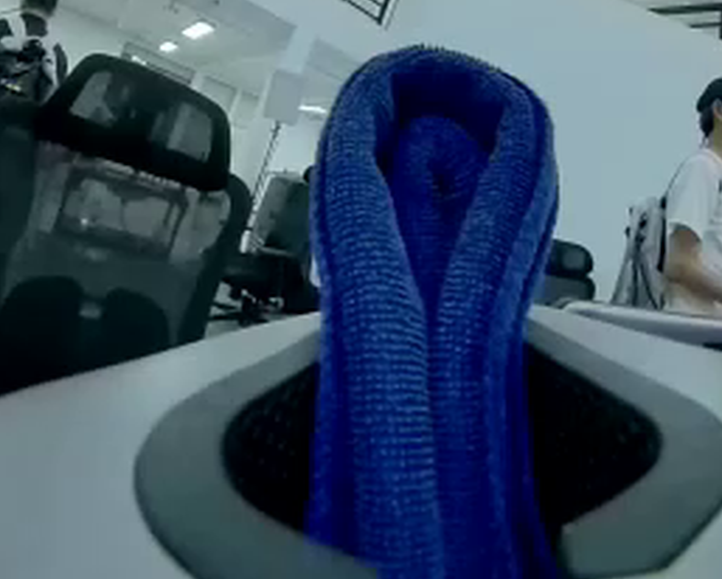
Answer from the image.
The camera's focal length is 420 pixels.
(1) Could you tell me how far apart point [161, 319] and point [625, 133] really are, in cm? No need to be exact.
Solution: 231cm
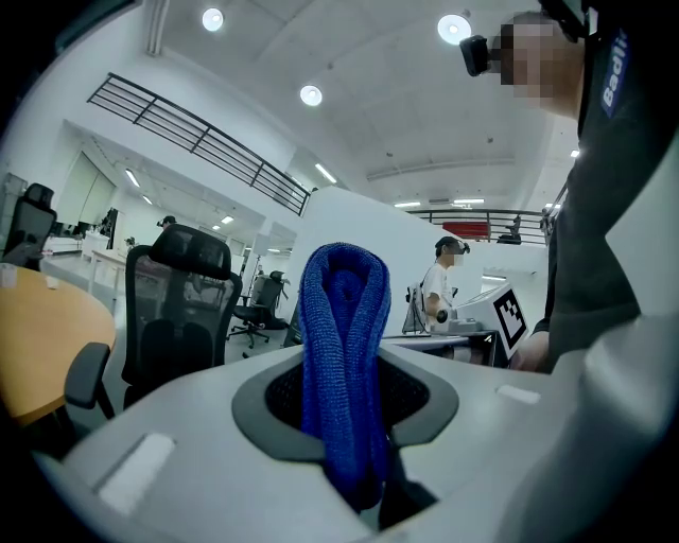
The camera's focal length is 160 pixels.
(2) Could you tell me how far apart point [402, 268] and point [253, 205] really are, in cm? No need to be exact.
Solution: 340cm
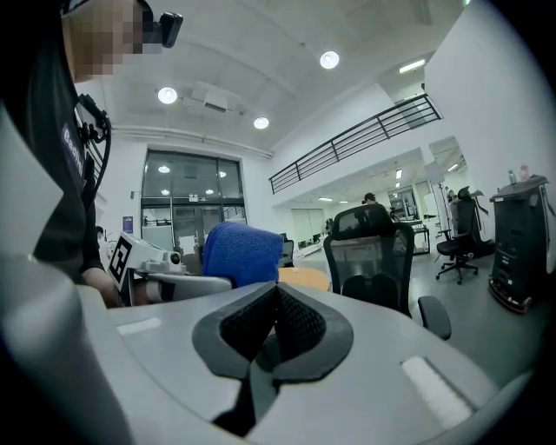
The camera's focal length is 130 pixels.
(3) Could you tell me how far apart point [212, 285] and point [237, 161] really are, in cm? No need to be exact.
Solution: 596cm
